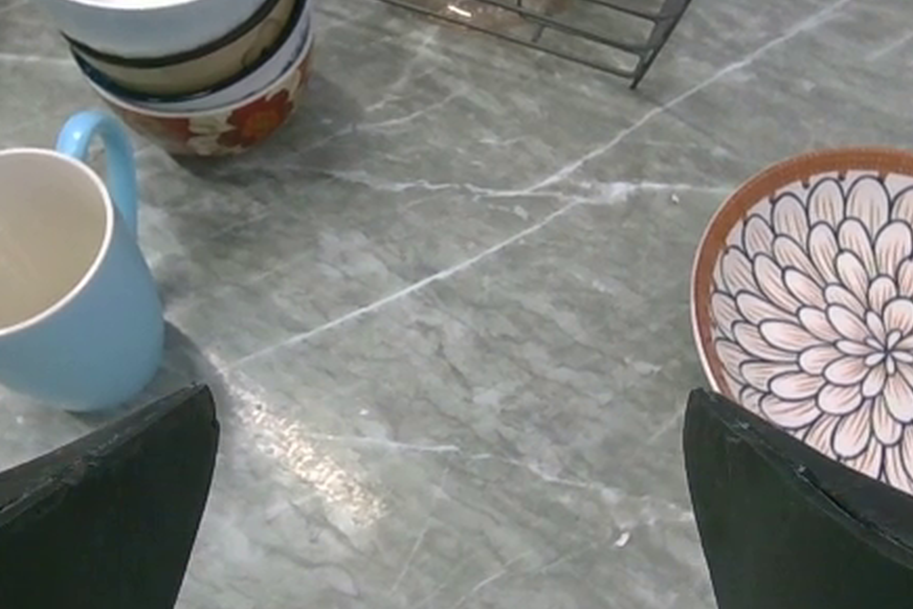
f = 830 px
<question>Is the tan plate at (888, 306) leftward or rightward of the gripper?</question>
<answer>Right</answer>
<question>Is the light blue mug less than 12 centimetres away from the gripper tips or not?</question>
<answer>No</answer>
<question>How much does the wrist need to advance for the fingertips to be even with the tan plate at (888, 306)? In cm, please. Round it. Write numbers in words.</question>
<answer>Nineteen centimetres</answer>
